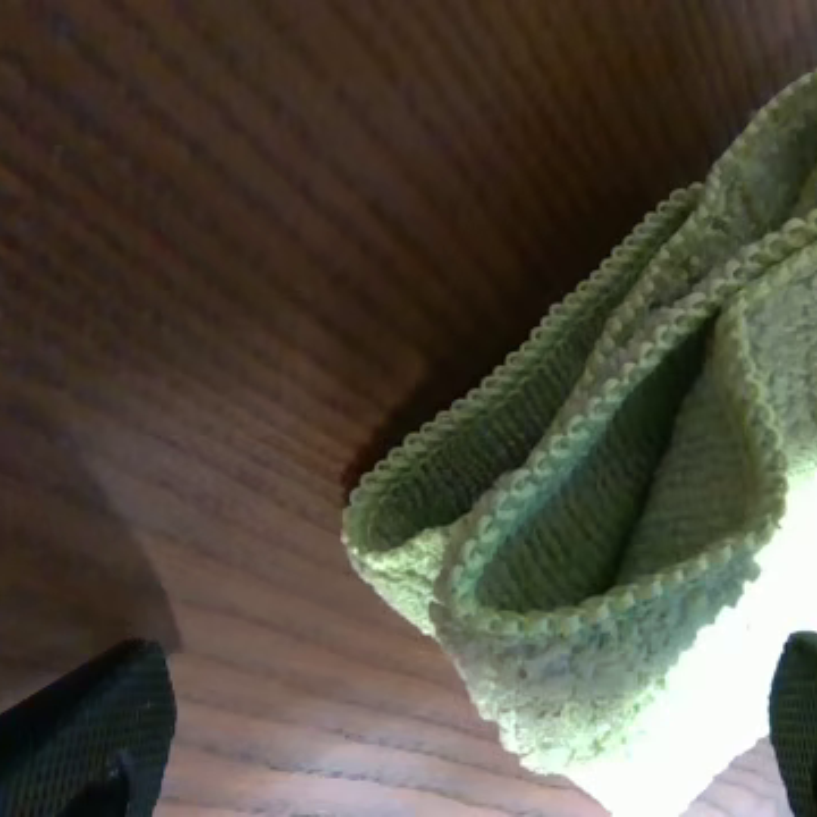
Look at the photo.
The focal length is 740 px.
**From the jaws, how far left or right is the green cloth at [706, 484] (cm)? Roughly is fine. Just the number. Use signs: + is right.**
3

